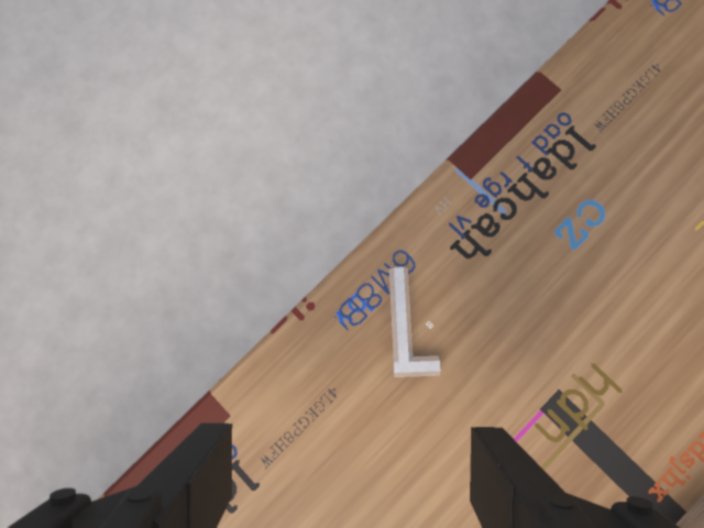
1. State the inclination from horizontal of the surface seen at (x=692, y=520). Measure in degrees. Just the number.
90
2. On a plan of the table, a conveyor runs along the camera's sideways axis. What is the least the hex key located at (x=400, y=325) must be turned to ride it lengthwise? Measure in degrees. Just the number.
88
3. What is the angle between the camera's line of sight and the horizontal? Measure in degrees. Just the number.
80
